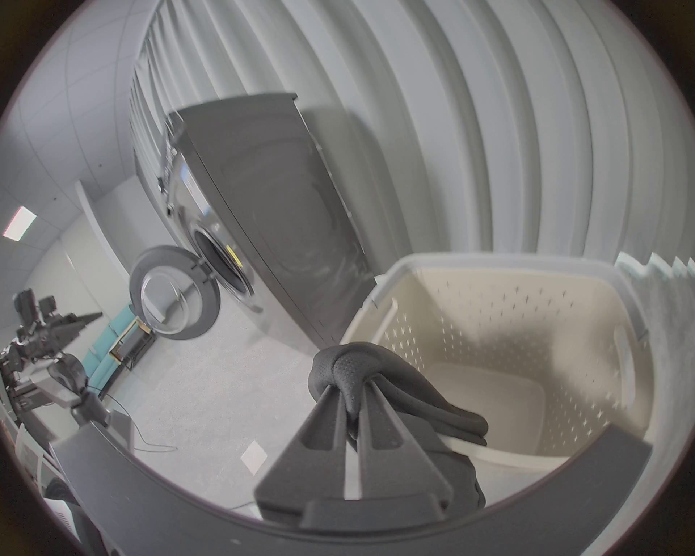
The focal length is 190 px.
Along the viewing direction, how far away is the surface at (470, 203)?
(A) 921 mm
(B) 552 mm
(B) 552 mm
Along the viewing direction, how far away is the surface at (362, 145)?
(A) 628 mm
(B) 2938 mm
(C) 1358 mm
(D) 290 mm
(A) 628 mm
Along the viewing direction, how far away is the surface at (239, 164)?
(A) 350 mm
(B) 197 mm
(A) 350 mm
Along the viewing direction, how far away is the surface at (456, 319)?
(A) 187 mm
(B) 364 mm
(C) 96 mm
(B) 364 mm
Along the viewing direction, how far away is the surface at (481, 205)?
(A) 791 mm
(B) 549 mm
(B) 549 mm
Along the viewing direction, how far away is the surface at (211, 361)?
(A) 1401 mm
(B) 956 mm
(B) 956 mm
